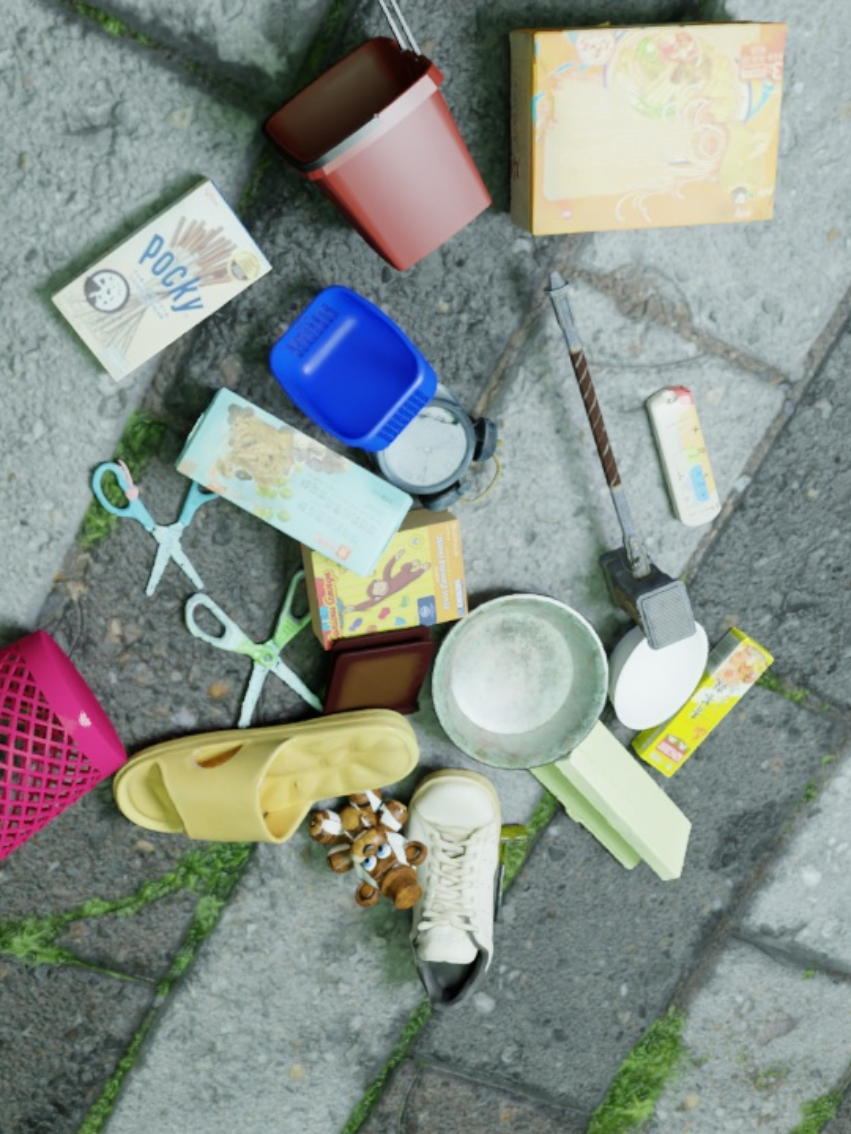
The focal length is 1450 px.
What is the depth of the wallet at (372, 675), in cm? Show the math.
Edges: (329, 652), (435, 652)
Actual span across the view ≈ 9.1 cm
Span in pixels = 435 - 329 = 106 px
Distance from the camera = focal length · actual span / span in pixels = 1450 · 9.1 / 106 = 124.5 cm
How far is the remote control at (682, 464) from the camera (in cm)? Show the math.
Edges: (665, 387), (702, 525)
Actual span across the view ≈ 12.3 cm
Span in pixels = √((702 - 665)² + (525 - 387)²) = 143 px
Distance from the camera = focal length · actual span / span in pixels = 1450 · 12.3 / 143 = 124.7 cm
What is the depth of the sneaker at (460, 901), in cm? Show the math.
Edges: (452, 768), (452, 1004)
Actual span across the view ≈ 21.3 cm
Span in pixels = 1004 - 768 = 236 px
Distance from the camera = focal length · actual span / span in pixels = 1450 · 21.3 / 236 = 130.9 cm
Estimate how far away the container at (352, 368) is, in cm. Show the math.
Edges: (295, 320), (409, 423)
Actual span across the view ≈ 11.9 cm
Span in pixels = √((409 - 295)² + (423 - 320)²) = 154 px
Distance from the camera = focal length · actual span / span in pixels = 1450 · 11.9 / 154 = 112.0 cm
